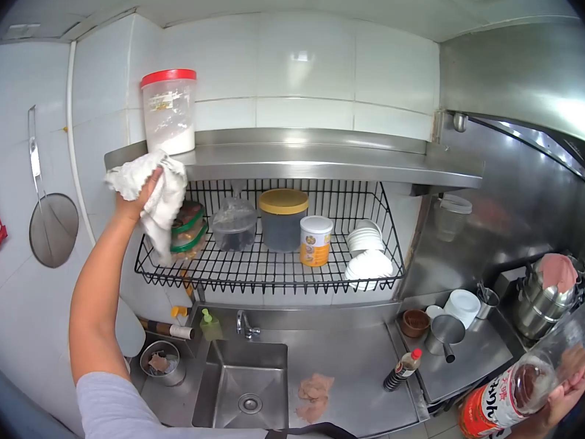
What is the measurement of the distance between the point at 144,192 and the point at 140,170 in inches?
1.70

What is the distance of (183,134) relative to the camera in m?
0.524

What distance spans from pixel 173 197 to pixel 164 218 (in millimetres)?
44

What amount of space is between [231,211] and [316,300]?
0.552m

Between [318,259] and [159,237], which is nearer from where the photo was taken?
[159,237]

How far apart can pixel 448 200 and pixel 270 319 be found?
863mm

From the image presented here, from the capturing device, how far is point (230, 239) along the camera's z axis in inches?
26.03

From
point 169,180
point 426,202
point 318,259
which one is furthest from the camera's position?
point 426,202

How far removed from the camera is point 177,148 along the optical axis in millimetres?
531

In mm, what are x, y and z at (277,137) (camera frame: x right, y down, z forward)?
(-54, -286, 757)

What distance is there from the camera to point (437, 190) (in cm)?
71.5

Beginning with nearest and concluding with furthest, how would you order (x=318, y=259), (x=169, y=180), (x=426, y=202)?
(x=169, y=180)
(x=318, y=259)
(x=426, y=202)

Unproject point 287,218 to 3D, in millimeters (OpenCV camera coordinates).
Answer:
(-15, -2, 650)

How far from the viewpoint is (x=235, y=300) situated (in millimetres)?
934

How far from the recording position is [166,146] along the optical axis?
1.673 ft

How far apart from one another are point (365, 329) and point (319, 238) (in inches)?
29.61

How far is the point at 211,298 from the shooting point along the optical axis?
0.944m

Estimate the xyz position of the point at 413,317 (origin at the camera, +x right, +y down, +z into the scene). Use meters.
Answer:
(0.598, 0.489, 0.939)

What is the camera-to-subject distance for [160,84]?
432mm

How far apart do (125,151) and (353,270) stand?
68.7 cm

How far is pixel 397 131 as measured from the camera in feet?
2.131
